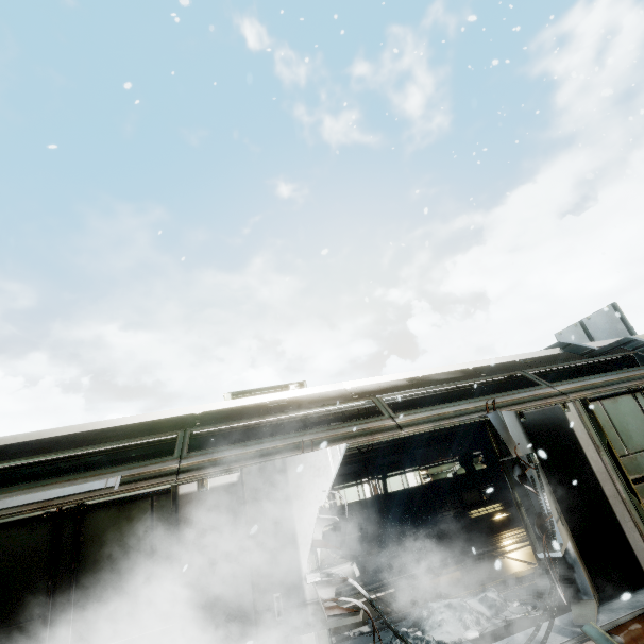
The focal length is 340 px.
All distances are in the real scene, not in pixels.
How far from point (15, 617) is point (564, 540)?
22.5 feet

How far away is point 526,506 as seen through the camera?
216 inches

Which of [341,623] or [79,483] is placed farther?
[79,483]

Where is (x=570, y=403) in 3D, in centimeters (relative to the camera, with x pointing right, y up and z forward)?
(466, -158, 634)

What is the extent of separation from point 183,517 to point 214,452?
991 mm

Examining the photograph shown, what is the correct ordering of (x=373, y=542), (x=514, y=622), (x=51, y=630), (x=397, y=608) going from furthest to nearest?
1. (x=373, y=542)
2. (x=397, y=608)
3. (x=514, y=622)
4. (x=51, y=630)

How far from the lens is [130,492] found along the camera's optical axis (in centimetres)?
457

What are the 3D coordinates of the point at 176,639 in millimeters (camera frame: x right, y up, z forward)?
(-1697, -3747, 3920)

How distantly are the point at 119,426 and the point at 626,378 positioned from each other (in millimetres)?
10927

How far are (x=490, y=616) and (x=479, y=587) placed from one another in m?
2.75

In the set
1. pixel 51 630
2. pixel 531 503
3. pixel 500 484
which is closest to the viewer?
pixel 51 630

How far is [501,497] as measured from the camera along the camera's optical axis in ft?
41.3

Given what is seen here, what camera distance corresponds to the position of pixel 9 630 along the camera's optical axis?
3639 millimetres

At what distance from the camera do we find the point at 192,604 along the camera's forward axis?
4.18 metres

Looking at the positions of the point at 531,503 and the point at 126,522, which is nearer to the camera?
the point at 126,522

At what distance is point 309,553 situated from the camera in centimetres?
417

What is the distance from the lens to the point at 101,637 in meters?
3.74

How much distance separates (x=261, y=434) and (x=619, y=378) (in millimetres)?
8833

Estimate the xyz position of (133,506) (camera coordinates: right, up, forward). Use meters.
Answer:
(-2.42, -2.41, 4.34)

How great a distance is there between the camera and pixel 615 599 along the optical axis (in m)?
4.67

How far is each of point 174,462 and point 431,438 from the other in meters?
10.3

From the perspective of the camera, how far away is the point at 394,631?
12.6 ft
